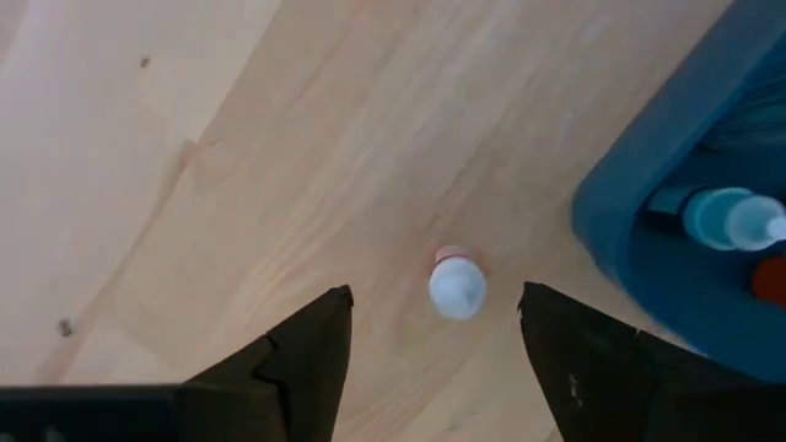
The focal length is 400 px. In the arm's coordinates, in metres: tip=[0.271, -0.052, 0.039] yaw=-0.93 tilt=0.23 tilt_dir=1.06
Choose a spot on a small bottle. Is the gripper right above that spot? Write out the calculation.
Small bottle: pixel (457, 283)
Going straight down, the gripper lands at: (433, 278)
Offset right in the picture ≈ 0.007 m
Offset up in the picture ≈ 0.000 m
Picture right, in the arm's axes = (cos(yaw), sin(yaw)) = (cos(-0.93), sin(-0.93)) = (0.598, -0.802)
Picture up, in the arm's axes = (-sin(yaw), cos(yaw)) = (0.802, 0.598)
Move = offset right × picture right + offset up × picture up = 0.007 × (0.598, -0.802) + 0.000 × (0.802, 0.598) = (0.004, -0.006) m
Target = tip + move = (0.271, -0.052) + (0.004, -0.006) = (0.275, -0.058) m
Distance to move = √(0.004² + (-0.006)²) = 0.007 m
Lined up (within 0.02 m)? 0.007 < 0.02, so yes
